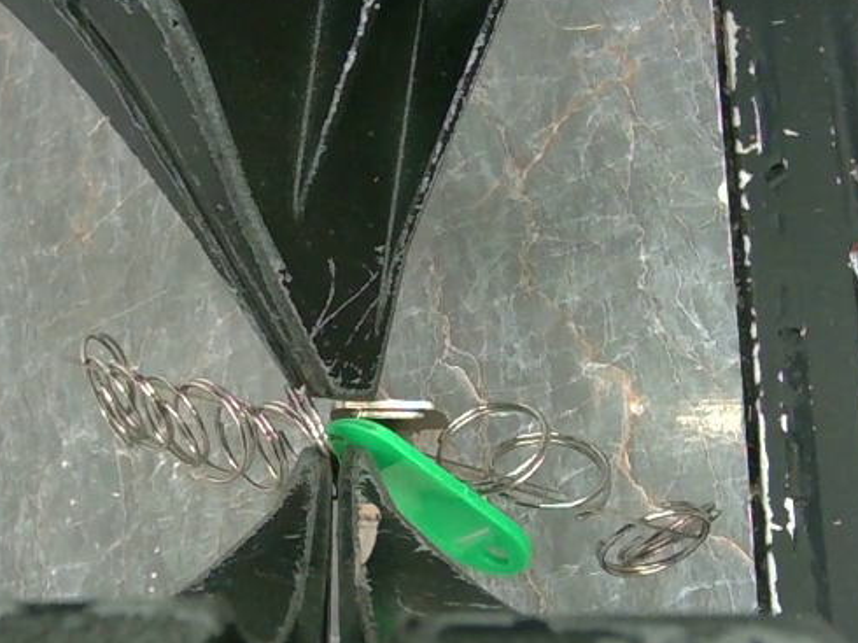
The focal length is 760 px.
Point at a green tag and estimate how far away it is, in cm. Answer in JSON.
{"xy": [480, 538], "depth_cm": 15.5}
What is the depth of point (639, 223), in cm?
35.9
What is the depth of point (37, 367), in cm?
49.6
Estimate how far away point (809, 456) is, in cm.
30.0
